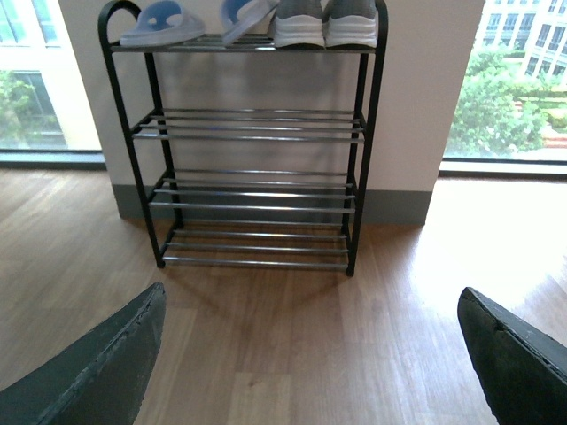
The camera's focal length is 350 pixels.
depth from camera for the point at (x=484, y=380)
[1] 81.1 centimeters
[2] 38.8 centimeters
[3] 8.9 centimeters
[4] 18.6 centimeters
3
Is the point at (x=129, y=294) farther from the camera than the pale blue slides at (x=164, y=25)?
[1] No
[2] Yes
2
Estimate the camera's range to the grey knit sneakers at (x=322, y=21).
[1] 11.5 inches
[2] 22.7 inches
2
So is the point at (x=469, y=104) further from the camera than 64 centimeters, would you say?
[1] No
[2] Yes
2
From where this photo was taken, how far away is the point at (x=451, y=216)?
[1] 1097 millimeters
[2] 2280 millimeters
1
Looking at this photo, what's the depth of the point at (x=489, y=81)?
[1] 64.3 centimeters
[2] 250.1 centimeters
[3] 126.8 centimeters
3
